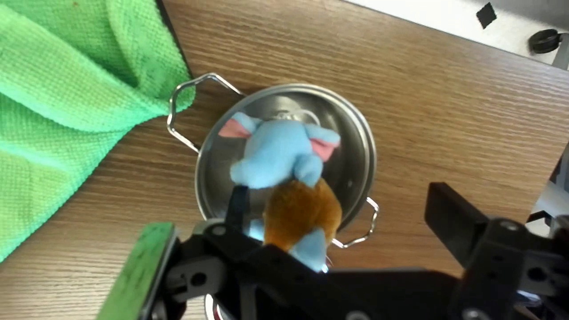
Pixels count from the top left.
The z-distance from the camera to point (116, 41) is 6.4 inches.
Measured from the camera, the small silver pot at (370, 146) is 7.8 inches away.
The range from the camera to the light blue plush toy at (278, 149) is 6.3 inches.
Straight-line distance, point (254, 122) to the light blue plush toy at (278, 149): 1.1 inches.
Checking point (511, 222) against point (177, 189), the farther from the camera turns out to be point (177, 189).
